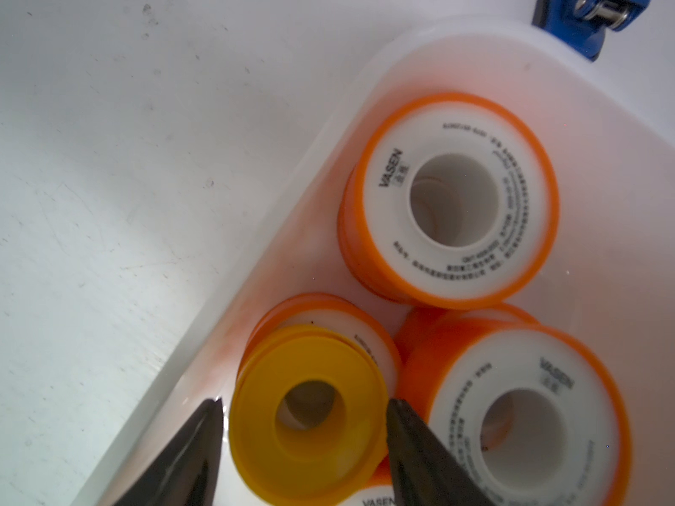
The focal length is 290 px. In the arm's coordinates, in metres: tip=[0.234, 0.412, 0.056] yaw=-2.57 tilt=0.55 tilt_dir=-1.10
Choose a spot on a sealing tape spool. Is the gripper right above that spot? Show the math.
Sealing tape spool: at (468, 149)
Where the gripper would land: (295, 370)
Offset right in the picture ≈ 0.057 m
Offset up in the picture ≈ 0.085 m
Picture right, in the arm's axes = (cos(yaw), sin(yaw)) = (cos(-2.57), sin(-2.57)) = (-0.841, -0.541)
Picture up, in the arm's axes = (-sin(yaw), cos(yaw)) = (0.541, -0.841)
Move = offset right × picture right + offset up × picture up = 0.057 × (-0.841, -0.541) + 0.085 × (0.541, -0.841) = (-0.002, -0.102) m
Target = tip + move = (0.234, 0.412) + (-0.002, -0.102) = (0.232, 0.310) m
Distance to move = √((-0.002)² + (-0.102)²) = 0.102 m
Lined up (within 0.02 m)? 0.102 ≥ 0.02, so no
